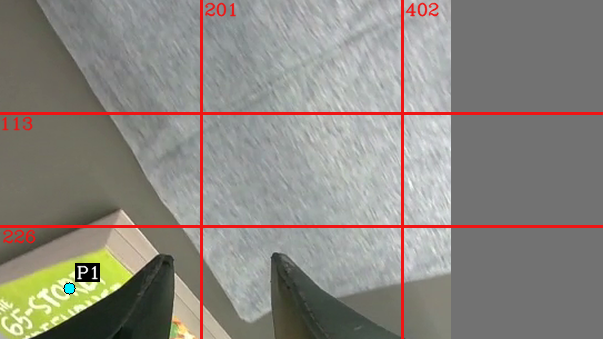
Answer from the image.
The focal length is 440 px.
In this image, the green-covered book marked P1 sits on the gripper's left.
